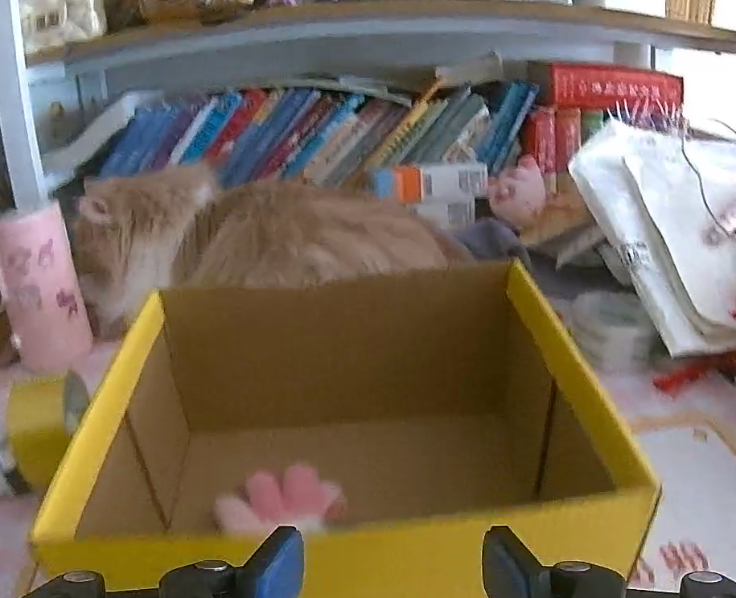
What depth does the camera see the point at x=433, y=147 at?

The distance from the camera to the point at x=433, y=147 comes out to 0.759 m.

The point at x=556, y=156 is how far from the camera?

The distance from the camera to the point at x=556, y=156 is 0.780 m.

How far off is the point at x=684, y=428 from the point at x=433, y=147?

The distance from the point at x=433, y=147 to the point at x=684, y=428 is 0.483 m.

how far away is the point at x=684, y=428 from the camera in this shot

Measured from the camera, the point at x=684, y=428 is 0.404 m away.

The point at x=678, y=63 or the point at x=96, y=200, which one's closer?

Of the point at x=96, y=200 and the point at x=678, y=63, the lower depth value goes to the point at x=96, y=200.

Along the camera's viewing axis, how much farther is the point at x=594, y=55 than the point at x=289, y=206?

The point at x=594, y=55 sits deeper in the scene than the point at x=289, y=206, by 0.331 m.

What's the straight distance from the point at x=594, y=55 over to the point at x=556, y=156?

The distance of the point at x=594, y=55 from the point at x=556, y=156 is about 0.266 m.

